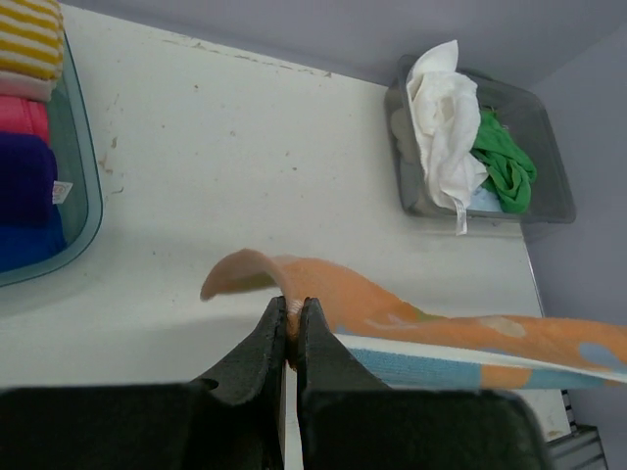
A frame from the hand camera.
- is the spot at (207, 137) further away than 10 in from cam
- Yes.
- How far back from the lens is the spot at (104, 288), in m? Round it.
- 0.44 m.
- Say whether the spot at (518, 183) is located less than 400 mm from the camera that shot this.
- No.
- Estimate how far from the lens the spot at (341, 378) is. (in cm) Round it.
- 7 cm.
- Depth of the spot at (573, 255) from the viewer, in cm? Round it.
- 79 cm.
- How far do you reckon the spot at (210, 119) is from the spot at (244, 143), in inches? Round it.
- 2 in.
